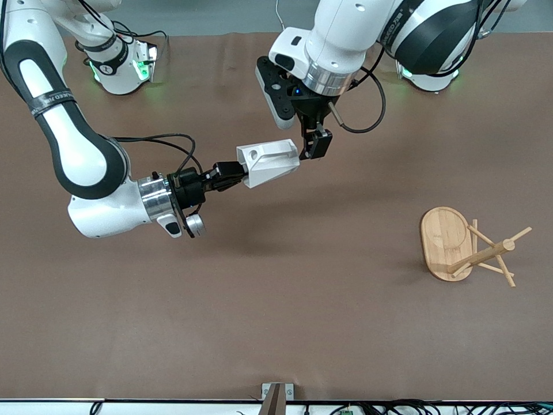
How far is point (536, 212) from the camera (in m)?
1.129
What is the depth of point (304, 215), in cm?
113.7
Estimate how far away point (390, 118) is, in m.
1.249
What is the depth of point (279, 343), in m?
1.009
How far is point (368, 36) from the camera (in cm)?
46.4
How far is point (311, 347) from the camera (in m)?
1.003
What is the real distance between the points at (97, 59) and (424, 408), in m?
1.330
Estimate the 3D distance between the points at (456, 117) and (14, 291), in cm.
146.2
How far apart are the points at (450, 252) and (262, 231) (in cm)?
54.2
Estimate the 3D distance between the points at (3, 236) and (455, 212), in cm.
136.0
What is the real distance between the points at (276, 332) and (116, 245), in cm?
53.4
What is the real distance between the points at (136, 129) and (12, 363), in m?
0.763
